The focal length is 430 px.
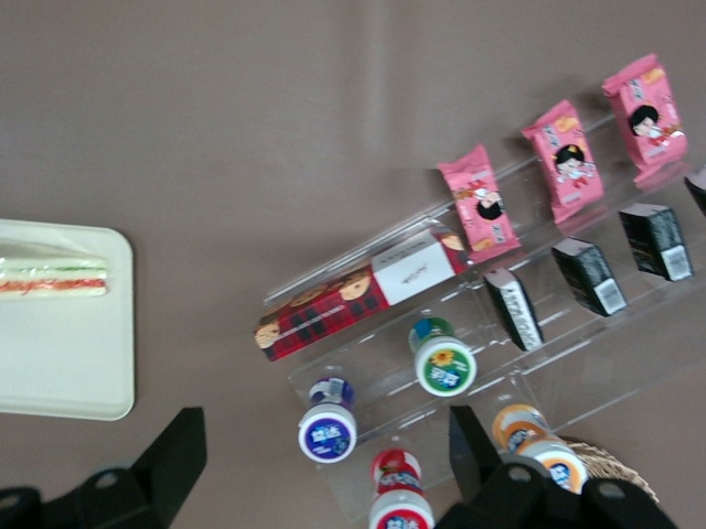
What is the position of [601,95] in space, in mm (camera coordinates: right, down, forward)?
(295, -206, 509)

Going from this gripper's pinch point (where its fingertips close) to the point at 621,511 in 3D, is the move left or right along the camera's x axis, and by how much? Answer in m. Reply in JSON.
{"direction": "right", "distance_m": 0.062}

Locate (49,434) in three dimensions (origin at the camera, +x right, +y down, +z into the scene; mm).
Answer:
(-439, 242, 599)

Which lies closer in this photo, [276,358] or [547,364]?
[276,358]

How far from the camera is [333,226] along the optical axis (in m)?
0.542

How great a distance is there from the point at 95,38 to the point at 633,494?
64.6 cm

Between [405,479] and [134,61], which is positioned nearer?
[405,479]

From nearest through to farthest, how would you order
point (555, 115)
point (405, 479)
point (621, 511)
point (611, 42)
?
point (621, 511) < point (405, 479) < point (555, 115) < point (611, 42)

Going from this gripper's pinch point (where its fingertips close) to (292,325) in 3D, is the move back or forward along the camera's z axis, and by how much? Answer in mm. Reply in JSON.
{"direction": "forward", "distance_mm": 293}

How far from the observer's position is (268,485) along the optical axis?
60.7 centimetres

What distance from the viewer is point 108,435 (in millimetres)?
598

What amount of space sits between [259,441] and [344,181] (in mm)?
379

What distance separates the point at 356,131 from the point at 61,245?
41.1cm

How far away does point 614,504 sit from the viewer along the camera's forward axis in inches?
3.36

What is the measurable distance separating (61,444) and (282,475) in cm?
32.0

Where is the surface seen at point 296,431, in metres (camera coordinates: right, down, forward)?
(-0.086, 0.232, 0.591)

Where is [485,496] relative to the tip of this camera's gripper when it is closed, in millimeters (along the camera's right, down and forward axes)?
(36, -5, -67)

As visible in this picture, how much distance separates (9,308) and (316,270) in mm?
417

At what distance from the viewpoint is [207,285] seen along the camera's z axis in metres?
0.558

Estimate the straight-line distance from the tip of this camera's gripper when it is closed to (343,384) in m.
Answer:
0.327

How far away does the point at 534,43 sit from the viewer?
500mm

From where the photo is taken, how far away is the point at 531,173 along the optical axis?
525 millimetres

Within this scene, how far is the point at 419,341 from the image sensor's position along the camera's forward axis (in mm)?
433

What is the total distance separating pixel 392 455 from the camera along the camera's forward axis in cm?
42.1

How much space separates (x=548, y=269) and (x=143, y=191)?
1.696 feet

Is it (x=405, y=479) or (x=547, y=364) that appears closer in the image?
(x=405, y=479)

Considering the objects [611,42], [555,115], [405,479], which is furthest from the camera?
[611,42]
